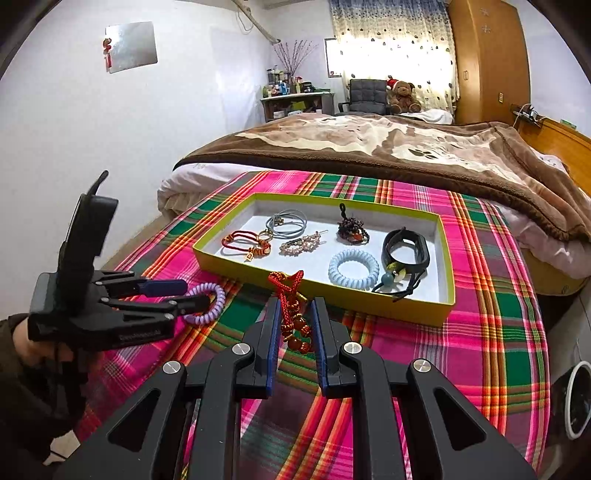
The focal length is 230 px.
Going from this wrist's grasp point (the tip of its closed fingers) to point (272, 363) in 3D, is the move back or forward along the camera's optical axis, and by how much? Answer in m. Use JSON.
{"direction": "back", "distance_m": 0.054}

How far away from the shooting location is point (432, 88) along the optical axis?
1643mm

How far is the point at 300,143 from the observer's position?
2.779ft

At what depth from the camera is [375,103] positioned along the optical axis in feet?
6.30

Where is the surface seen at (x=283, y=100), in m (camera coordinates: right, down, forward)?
(-0.113, -1.692, 2.222)

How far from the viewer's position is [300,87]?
2160 mm

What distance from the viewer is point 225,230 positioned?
0.980 ft

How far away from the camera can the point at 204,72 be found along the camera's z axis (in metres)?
1.35

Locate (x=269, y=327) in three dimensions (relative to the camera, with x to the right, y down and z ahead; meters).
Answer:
(-0.010, 0.033, 0.092)

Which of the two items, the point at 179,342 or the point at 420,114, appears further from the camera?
the point at 420,114

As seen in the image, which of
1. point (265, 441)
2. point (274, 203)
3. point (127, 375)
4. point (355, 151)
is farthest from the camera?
point (355, 151)

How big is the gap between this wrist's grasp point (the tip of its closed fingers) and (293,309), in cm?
0.2

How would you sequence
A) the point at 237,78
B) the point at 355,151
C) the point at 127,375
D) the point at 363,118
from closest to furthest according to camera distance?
the point at 127,375 < the point at 355,151 < the point at 363,118 < the point at 237,78

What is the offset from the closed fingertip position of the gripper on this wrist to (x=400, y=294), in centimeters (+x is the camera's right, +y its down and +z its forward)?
(8.2, -0.1, 3.3)

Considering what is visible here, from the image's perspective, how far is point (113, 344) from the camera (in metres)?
0.10

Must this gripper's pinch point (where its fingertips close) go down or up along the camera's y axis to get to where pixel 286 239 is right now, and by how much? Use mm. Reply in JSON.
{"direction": "up", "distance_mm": 48}

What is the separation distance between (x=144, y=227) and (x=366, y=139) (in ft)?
4.66

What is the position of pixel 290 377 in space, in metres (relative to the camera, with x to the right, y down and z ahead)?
(-0.002, 0.100, 0.156)

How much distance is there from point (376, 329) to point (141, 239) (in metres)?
1.52

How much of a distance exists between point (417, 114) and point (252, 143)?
1933 millimetres

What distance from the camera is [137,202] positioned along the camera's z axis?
3.942 ft

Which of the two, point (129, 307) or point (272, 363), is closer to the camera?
point (272, 363)

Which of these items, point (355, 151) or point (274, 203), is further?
point (355, 151)

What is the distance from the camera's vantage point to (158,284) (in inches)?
8.21

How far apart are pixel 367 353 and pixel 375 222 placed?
24.2 cm

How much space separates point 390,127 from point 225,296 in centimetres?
136.7

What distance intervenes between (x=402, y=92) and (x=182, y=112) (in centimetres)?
210.3
